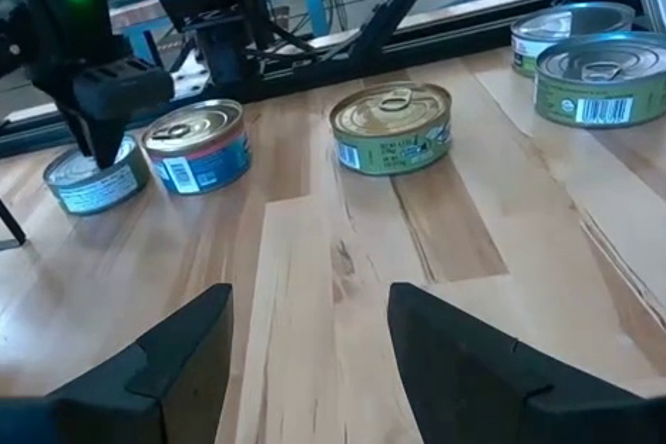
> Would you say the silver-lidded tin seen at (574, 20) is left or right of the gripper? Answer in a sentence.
The silver-lidded tin seen at (574, 20) is positioned to the gripper's right.
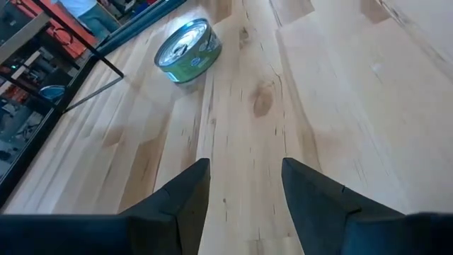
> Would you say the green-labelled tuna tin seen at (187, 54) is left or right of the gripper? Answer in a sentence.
The green-labelled tuna tin seen at (187, 54) is positioned to the gripper's left.
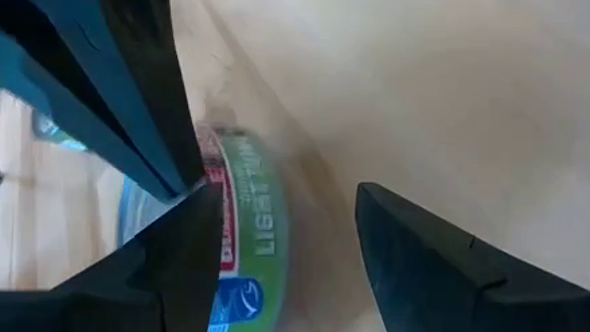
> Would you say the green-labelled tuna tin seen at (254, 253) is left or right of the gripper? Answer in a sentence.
The green-labelled tuna tin seen at (254, 253) is positioned to the gripper's left.
